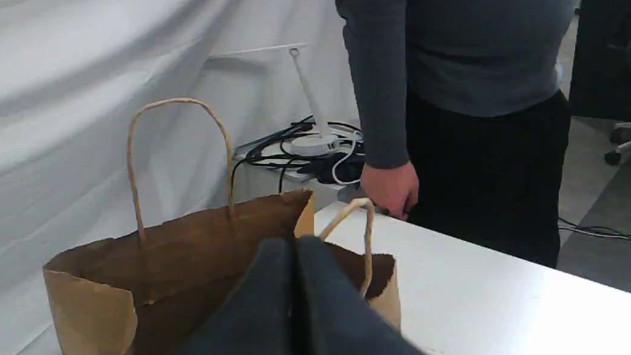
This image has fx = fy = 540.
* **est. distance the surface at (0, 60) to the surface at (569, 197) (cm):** 252.8
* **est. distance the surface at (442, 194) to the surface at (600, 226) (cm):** 171.2
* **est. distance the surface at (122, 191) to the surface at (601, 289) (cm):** 106.0
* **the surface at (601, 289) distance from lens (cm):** 75.7
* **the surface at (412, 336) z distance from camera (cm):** 68.2
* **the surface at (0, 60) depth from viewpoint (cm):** 101.1
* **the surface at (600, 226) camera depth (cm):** 246.9
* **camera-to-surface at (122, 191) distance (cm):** 135.5
